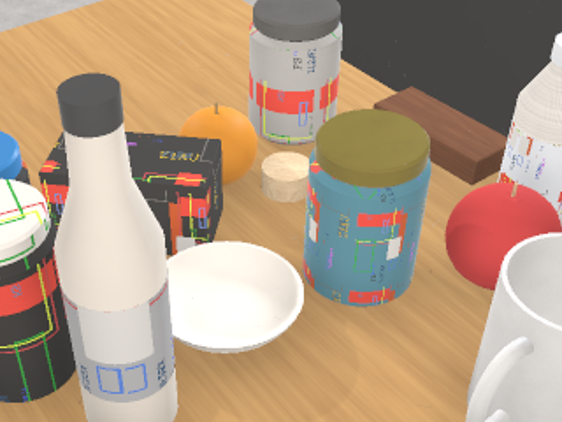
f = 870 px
I'm trying to tell which is farther from the camera, point (86, 146) or the block seen at (450, 136). block seen at (450, 136)
I'm trying to tell which is farther from the camera, point (229, 341) or point (489, 88). point (489, 88)
I'm trying to tell which is farther from the camera, point (352, 232) or point (144, 319). point (352, 232)
I'm trying to tell which is farther from the camera, point (185, 294) or point (508, 392). point (185, 294)
The block seen at (450, 136) to point (144, 319), how far (cm)? Number only. 38.0
